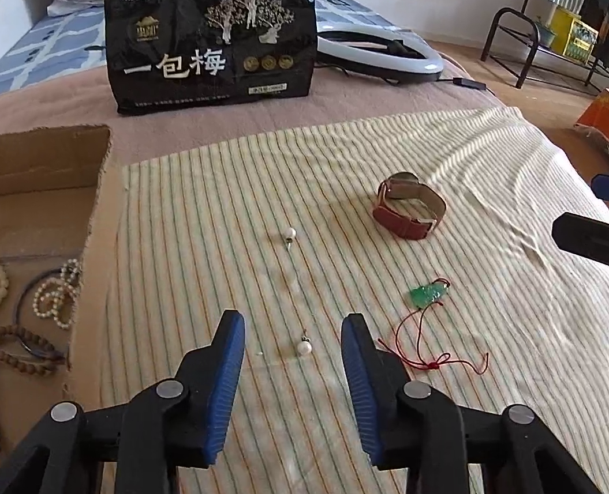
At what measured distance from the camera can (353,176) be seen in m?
0.313

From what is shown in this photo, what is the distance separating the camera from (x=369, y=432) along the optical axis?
7.5 cm

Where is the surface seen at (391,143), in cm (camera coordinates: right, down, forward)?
(9.2, -10.9, 35.8)

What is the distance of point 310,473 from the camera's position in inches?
6.48

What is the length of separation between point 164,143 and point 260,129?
0.099 m

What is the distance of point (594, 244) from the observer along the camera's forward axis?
0.401ft

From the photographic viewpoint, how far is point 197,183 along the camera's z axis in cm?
28.6

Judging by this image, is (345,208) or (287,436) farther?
(345,208)

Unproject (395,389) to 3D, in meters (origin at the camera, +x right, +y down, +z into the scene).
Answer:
(0.022, 0.035, 0.080)

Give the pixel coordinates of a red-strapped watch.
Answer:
[407, 208]

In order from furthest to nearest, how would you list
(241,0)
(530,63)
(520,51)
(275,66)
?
(520,51)
(530,63)
(275,66)
(241,0)

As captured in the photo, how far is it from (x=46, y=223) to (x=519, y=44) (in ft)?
8.446

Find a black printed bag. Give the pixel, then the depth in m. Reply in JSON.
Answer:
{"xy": [209, 41], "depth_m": 0.325}

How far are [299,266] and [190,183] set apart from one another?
12.0 centimetres

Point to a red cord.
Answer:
(432, 365)

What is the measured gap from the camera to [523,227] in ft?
0.999

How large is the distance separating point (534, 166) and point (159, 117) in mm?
455

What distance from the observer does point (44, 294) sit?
0.646 ft

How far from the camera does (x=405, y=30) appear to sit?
717mm

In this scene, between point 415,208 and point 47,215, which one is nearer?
point 47,215
